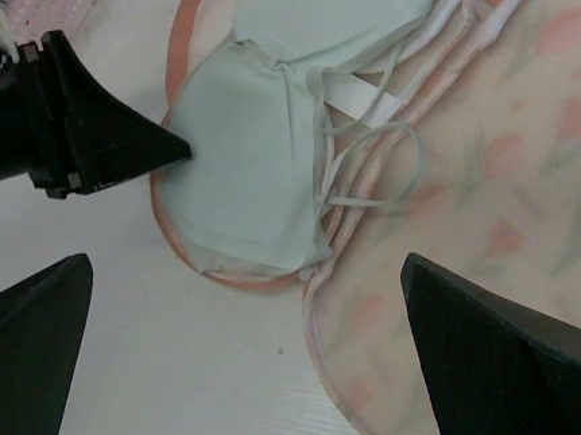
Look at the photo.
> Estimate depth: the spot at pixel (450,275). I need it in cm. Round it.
13 cm.
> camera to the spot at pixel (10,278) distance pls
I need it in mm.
581 mm.
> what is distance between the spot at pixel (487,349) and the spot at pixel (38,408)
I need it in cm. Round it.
9 cm.
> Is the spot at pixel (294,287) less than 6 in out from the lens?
No.
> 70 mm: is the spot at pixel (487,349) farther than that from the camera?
Yes.
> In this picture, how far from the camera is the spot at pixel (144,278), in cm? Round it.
45 cm.
